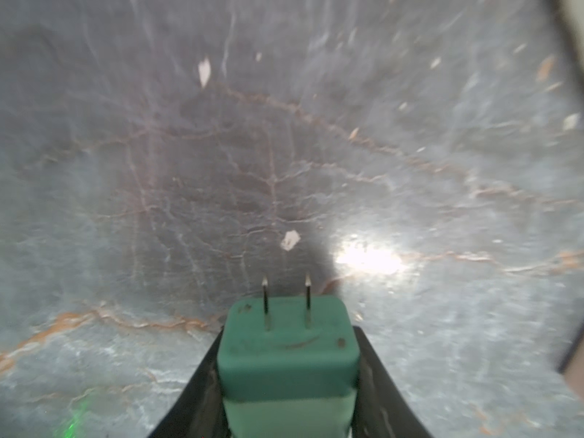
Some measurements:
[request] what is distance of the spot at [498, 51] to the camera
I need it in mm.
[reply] 78 mm
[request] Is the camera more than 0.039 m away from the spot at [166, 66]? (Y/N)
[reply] Y
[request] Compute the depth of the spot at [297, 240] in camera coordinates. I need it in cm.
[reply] 9 cm
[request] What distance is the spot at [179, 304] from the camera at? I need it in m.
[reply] 0.10 m
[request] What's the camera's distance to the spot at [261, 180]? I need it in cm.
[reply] 9 cm
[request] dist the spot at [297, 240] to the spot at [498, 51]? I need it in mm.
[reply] 87 mm
